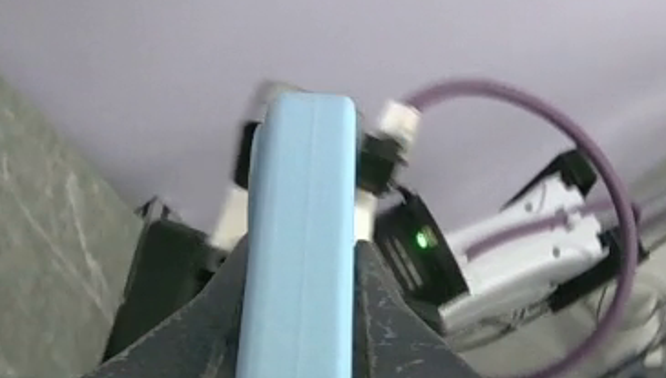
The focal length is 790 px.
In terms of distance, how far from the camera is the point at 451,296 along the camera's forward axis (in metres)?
0.37

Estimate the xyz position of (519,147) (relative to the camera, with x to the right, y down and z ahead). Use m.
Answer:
(0.187, -0.042, 0.787)

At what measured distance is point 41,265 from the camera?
1.905 ft

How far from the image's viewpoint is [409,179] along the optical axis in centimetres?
78.5

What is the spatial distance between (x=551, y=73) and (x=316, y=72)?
0.766 feet

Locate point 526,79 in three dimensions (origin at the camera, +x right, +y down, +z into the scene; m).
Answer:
(0.190, -0.107, 0.765)

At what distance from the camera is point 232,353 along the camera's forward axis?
91 mm

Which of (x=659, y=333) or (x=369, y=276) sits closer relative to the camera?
(x=369, y=276)

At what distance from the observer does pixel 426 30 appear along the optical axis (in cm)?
71.9

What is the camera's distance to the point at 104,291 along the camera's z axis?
2.076 ft

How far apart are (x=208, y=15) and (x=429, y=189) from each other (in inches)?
10.87

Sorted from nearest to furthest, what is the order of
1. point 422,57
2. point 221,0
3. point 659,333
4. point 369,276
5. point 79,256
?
point 369,276 < point 79,256 < point 221,0 < point 422,57 < point 659,333

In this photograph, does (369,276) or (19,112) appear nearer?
(369,276)

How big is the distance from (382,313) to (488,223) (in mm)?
418

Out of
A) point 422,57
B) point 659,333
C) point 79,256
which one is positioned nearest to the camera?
point 79,256

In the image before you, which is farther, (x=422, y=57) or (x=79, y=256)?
(x=422, y=57)

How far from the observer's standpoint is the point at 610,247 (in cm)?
52.4

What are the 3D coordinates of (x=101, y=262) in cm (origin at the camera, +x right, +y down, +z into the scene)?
(-18.9, 5.9, 65.0)

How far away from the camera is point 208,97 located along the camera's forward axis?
2.414 ft

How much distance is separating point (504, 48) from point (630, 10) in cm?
13.1

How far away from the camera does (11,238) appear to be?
571 mm

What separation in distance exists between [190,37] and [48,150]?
157 mm

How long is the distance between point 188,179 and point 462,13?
0.31 m
